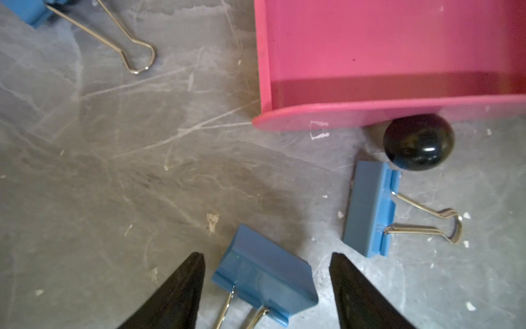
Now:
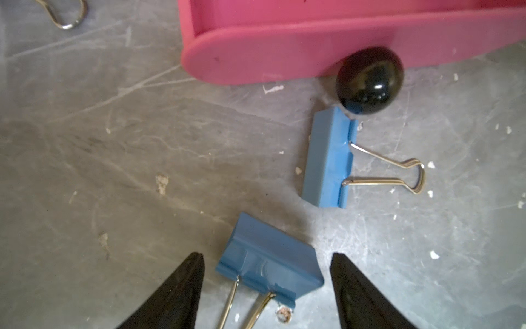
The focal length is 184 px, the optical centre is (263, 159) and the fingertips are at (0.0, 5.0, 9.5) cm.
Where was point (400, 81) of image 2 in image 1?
[451, 144]
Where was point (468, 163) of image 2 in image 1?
[502, 215]
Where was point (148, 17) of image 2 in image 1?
[209, 65]
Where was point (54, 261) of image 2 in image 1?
[105, 293]
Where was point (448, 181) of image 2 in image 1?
[482, 232]
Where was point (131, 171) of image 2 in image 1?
[184, 208]
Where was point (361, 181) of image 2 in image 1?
[400, 228]
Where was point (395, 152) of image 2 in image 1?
[432, 201]
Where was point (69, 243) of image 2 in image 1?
[121, 275]
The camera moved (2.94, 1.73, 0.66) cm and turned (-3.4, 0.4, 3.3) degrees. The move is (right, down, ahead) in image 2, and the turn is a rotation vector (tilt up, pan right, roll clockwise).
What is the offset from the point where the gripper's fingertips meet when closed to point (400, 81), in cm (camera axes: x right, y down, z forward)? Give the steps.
Match in image 1: (451, 144)
Lens distortion: small
Without the rotation = (451, 144) rotated by (3.4, -0.4, -3.3) degrees = (448, 122)
Parallax in x = 448 - 400 = 48 px
Pixels from centre = 448 - 263 = 185 px
Depth = (focal length · move right - pixels from centre · move ahead) / parallax = (184 · 2.94 - 185 · 0.66) / 48 = (540.96 - 122.1) / 48 = 418.86 / 48 = 8.7 cm
Right of the camera ≈ 6.5 cm
Down from the camera ≈ -3.5 cm
Offset = (right, down, depth) - fingertips = (6.5, -3.5, 8.7) - (0.0, 5.0, 9.5) = (6.5, -8.5, -0.8) cm
If I closed now, would that point be between the fingertips? no
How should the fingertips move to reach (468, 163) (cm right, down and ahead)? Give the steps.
Match in image 1: (502, 215)
Lens distortion: small
Without the rotation = (502, 215) rotated by (3.4, -0.4, -3.3) degrees = (498, 189)
Parallax in x = 498 - 468 = 30 px
Pixels from centre = 498 - 263 = 235 px
Depth = (focal length · move right - pixels from centre · move ahead) / parallax = (184 · 2.94 - 235 · 0.66) / 30 = (540.96 - 155.1) / 30 = 385.86 / 30 = 12.9 cm
Right of the camera ≈ 14.5 cm
Down from the camera ≈ 0.2 cm
Offset = (right, down, depth) - fingertips = (14.5, 0.2, 12.9) - (0.0, 5.0, 9.5) = (14.5, -4.8, 3.4) cm
If I closed now, would that point be between the fingertips? no
